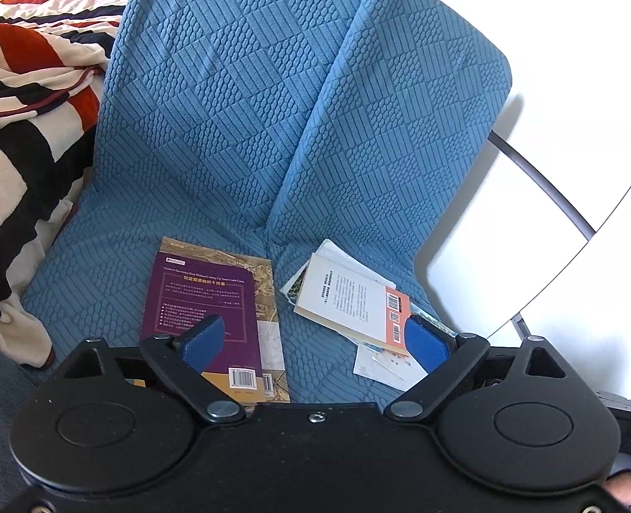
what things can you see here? there are some books and papers on a blue textured cover, a striped cloth, a white surface with grey strips and a black gripper with blue pads.
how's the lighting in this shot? bright and clear
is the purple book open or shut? it's shut
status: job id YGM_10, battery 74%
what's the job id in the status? the job id is YGM_10.
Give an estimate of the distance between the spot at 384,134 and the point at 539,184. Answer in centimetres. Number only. 35.6
